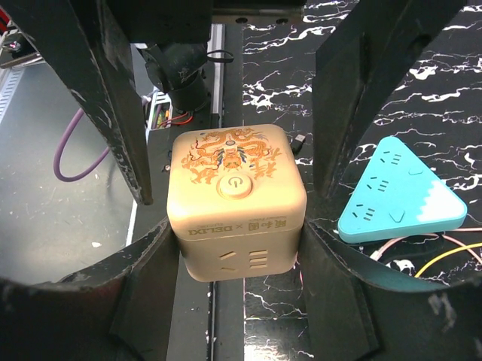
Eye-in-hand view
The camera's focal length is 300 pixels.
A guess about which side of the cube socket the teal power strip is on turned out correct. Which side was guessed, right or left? right
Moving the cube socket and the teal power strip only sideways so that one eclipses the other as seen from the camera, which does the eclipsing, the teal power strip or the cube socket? the cube socket
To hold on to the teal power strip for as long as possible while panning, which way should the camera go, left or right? right
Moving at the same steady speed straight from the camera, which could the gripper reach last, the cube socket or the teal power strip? the teal power strip
